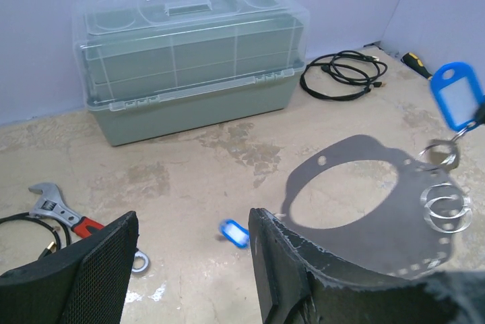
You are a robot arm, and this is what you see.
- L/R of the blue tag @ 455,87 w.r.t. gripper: Right
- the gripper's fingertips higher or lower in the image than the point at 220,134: Lower
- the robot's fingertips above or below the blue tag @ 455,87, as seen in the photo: Below
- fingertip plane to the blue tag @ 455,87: 7 centimeters
